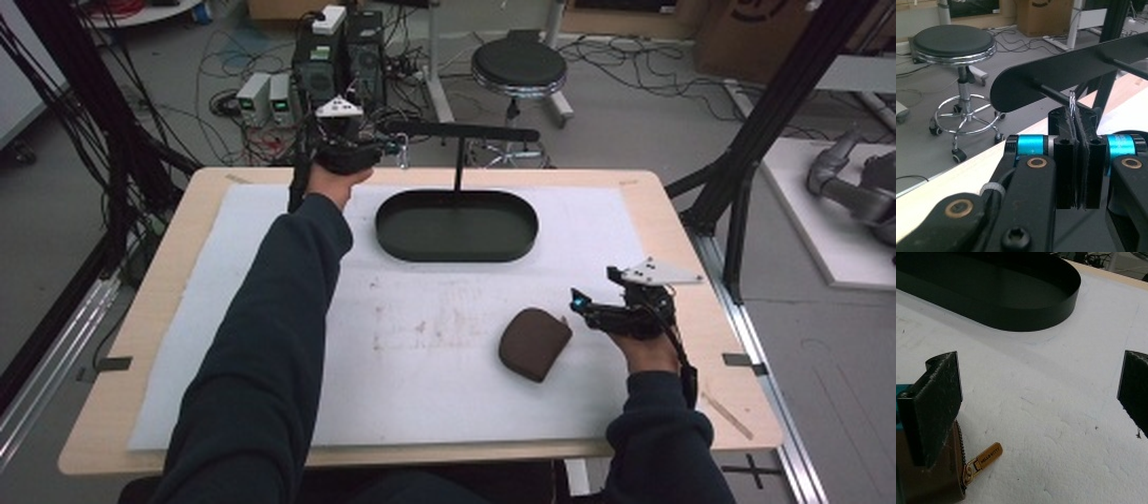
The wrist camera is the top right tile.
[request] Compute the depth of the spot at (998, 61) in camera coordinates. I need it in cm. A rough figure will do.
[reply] 197
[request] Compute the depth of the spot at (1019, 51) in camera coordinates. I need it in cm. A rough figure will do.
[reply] 215
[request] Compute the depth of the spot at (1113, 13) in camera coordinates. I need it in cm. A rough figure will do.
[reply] 112
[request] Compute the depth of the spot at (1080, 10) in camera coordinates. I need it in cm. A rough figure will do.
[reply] 189
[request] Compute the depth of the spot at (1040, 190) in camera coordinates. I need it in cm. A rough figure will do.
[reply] 6
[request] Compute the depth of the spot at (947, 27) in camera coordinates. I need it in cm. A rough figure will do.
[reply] 104
